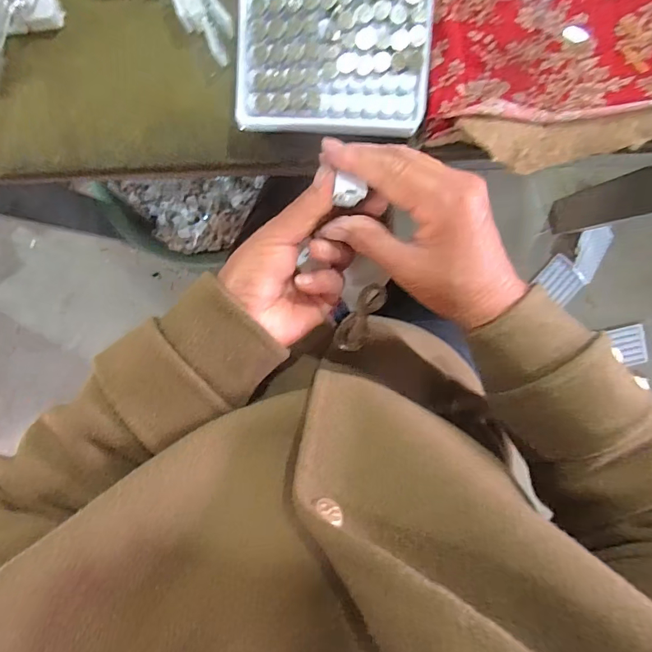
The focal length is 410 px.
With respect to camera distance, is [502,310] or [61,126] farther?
[61,126]

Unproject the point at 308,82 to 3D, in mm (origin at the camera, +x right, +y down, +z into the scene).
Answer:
(-13, -167, 286)

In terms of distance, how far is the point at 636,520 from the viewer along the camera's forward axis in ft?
0.823

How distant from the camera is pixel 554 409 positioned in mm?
254

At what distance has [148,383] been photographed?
0.248 meters

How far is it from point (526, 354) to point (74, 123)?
0.361 metres

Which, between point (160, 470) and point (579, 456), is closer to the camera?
point (160, 470)

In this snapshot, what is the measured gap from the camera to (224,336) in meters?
0.250

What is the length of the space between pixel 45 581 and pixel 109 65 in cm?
33.5

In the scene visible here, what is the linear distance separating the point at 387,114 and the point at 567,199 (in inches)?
31.82

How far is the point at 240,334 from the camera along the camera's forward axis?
251 mm

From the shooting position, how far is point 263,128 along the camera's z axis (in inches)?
11.60

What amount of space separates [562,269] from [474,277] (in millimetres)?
867

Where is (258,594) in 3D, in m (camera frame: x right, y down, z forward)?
(-0.026, 0.102, 0.152)

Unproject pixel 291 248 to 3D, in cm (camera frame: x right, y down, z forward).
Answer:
(-2.3, -4.9, 26.0)

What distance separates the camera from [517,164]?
30.2 centimetres

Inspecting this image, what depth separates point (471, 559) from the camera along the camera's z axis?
0.171 meters

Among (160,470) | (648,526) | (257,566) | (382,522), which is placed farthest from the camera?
(648,526)

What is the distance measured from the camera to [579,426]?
249 mm

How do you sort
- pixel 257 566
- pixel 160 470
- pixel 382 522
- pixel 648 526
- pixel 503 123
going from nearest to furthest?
pixel 257 566 → pixel 382 522 → pixel 160 470 → pixel 648 526 → pixel 503 123

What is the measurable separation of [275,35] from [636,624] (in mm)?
357

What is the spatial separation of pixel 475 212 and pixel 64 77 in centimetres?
31.6

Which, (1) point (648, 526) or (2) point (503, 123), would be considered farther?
(2) point (503, 123)
